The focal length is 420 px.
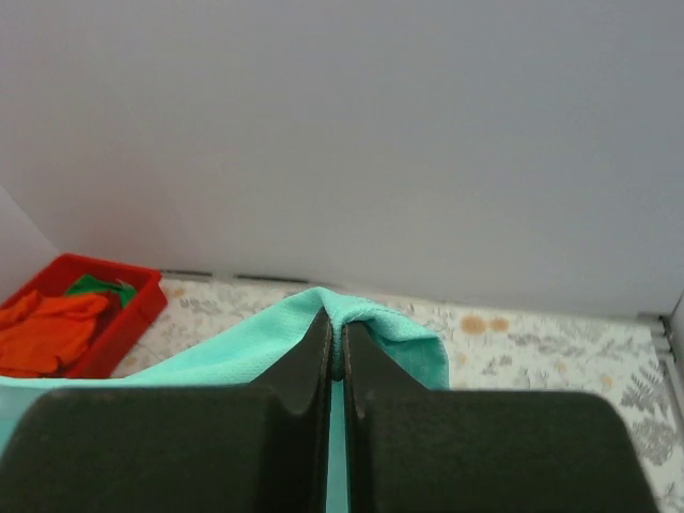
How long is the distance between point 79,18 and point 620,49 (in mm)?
649

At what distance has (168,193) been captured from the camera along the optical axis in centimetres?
74.8

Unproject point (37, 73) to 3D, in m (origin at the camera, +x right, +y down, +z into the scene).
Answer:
(-0.462, -0.285, 0.629)

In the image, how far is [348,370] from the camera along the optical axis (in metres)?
0.09

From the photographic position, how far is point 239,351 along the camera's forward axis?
0.16 m

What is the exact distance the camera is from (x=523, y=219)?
584mm

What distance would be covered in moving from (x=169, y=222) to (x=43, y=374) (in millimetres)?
325

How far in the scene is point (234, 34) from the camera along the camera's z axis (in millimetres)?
512

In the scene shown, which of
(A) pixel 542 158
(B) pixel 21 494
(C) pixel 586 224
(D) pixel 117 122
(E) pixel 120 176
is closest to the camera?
(B) pixel 21 494

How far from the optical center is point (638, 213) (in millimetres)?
528

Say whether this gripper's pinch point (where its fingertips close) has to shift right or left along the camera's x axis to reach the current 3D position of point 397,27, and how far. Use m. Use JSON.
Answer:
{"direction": "right", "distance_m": 0.061}

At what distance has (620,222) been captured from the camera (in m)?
0.55

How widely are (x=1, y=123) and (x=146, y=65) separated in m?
0.35

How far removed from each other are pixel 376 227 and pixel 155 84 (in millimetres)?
384

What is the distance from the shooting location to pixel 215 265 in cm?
86.5

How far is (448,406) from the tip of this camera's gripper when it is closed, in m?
0.12

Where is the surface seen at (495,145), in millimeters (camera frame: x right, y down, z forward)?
(190, -143, 519)

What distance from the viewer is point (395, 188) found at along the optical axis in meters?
0.61

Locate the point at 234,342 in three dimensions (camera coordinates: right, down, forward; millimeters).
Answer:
(-43, 32, 166)

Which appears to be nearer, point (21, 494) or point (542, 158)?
point (21, 494)

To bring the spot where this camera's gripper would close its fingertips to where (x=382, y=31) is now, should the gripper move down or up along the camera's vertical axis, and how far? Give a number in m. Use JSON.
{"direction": "up", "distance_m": 0.274}

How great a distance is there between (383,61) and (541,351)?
462 millimetres

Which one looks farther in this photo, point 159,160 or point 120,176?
point 120,176

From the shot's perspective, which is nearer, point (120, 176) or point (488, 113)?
point (488, 113)

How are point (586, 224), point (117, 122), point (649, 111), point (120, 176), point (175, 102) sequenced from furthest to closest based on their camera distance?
point (120, 176), point (117, 122), point (175, 102), point (586, 224), point (649, 111)

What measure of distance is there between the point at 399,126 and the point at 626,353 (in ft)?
1.50

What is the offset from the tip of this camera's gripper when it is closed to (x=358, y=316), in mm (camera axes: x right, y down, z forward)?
(6, -2, -17)
